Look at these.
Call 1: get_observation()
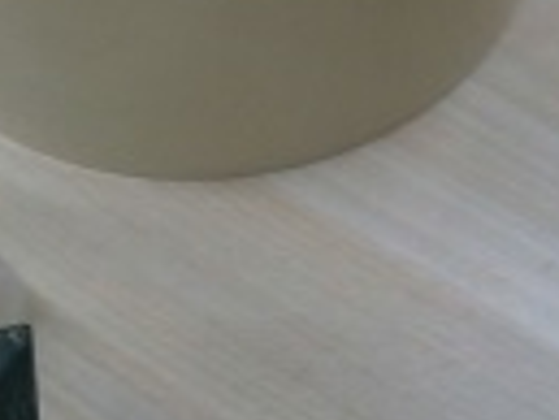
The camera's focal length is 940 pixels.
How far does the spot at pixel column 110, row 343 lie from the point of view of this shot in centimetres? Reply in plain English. The range from the camera to the spot at pixel column 110, row 343 is 15.2cm.
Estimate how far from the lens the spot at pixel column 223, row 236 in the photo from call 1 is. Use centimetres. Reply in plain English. The spot at pixel column 223, row 236 in the photo from call 1 appears at a camera distance of 16.2cm.
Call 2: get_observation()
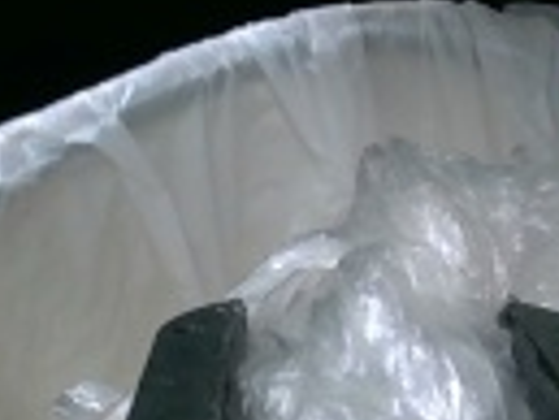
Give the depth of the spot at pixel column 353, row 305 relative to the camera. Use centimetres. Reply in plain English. The picture puts the spot at pixel column 353, row 305 at a depth of 9.7cm.
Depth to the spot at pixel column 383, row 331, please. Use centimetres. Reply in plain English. The spot at pixel column 383, row 331 sits 9.5cm from the camera.
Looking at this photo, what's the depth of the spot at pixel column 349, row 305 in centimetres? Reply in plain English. The range from the camera to the spot at pixel column 349, row 305 is 9.7cm.
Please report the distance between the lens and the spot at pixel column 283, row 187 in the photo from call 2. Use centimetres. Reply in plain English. The spot at pixel column 283, row 187 in the photo from call 2 appears at a camera distance of 27.1cm.
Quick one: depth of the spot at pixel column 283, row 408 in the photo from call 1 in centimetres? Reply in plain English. Looking through the camera, the spot at pixel column 283, row 408 in the photo from call 1 is about 14.5cm away.
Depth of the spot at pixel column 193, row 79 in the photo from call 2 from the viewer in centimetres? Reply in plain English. The range from the camera to the spot at pixel column 193, row 79 in the photo from call 2 is 23.4cm.
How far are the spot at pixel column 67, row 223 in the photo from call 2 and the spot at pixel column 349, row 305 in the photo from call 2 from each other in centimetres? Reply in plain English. The distance separating the spot at pixel column 67, row 223 in the photo from call 2 and the spot at pixel column 349, row 305 in the photo from call 2 is roughly 14.0cm.
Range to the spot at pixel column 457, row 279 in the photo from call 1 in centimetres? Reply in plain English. The distance between the lens and the spot at pixel column 457, row 279 in the photo from call 1 is 15.6cm.
